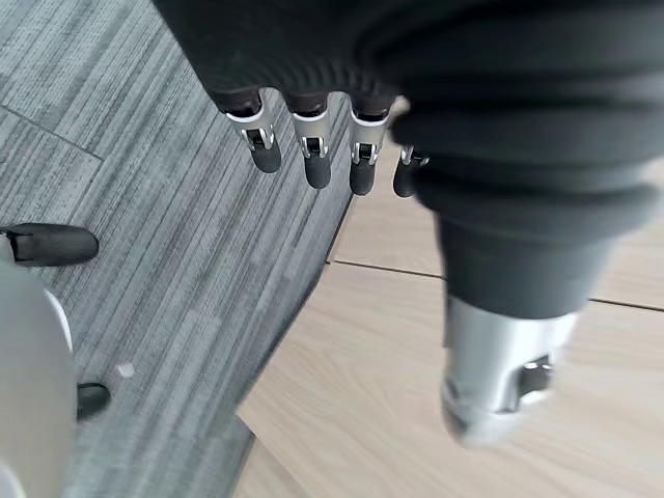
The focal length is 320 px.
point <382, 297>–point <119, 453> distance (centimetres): 55.0
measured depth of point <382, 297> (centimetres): 62.8
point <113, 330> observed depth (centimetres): 56.0
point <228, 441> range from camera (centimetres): 71.4
